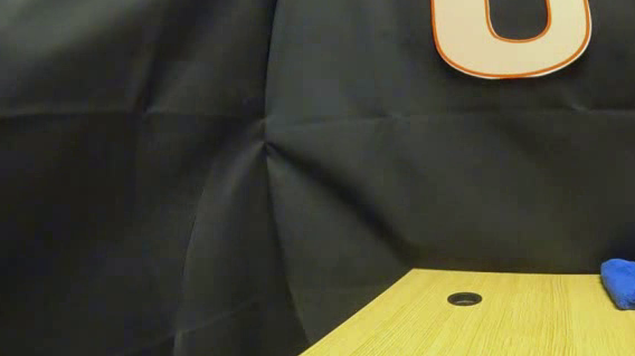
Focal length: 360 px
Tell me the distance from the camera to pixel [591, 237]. The depth is 18.7 in.
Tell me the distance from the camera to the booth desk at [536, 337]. The depth is 13.5 in.
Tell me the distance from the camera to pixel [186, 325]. The depth is 20.4 in.
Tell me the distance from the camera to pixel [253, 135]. The depth is 27.3 in.
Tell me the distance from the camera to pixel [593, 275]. The depth is 19.0 in.
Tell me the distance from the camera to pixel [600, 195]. The depth is 18.0 in.
